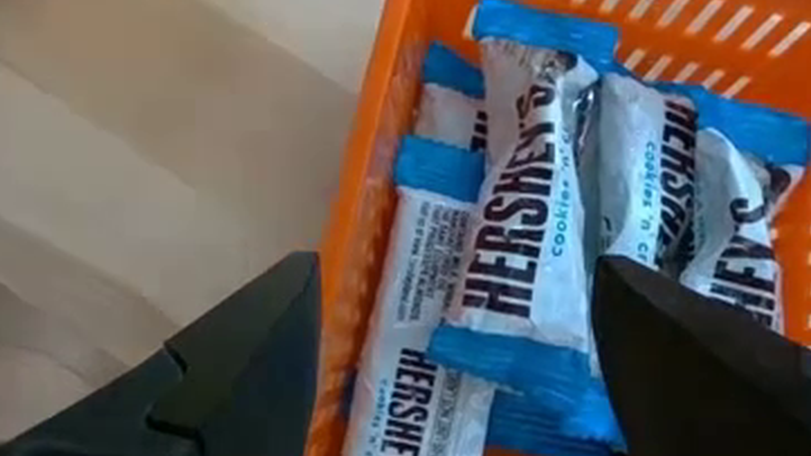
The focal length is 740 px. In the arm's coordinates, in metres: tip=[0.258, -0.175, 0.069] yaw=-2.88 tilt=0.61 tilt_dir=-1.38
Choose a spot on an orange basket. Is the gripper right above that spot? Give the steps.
Orange basket: at (798, 39)
Where the gripper would land: (449, 311)
Gap right in the picture ≈ 0.081 m
Gap up in the picture ≈ 0.061 m
Picture right, in the arm's axes = (cos(yaw), sin(yaw)) = (cos(-2.88), sin(-2.88)) = (-0.966, -0.259)
Picture up, in the arm's axes = (-sin(yaw), cos(yaw)) = (0.259, -0.966)
Move = gap right * picture right + gap up * picture up = 0.081 * (-0.966, -0.259) + 0.061 * (0.259, -0.966) = (-0.062, -0.080) m
Goal = tip + move = (0.258, -0.175) + (-0.062, -0.080) = (0.196, -0.255) m
Length of the move = sqrt((-0.062)^2 + (-0.080)^2) = 0.101 m
Lined up (within 0.02 m)? 0.101 >= 0.02, so no
